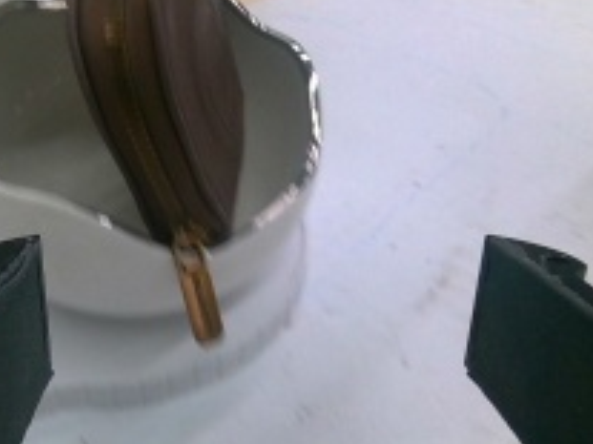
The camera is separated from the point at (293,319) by 10.4 in.
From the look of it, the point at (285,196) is 8.1 in from the camera.
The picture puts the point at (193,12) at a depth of 7.1 in.
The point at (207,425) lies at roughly 8.8 in from the camera.
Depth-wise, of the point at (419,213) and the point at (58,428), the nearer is the point at (58,428).
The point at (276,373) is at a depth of 9.6 in.
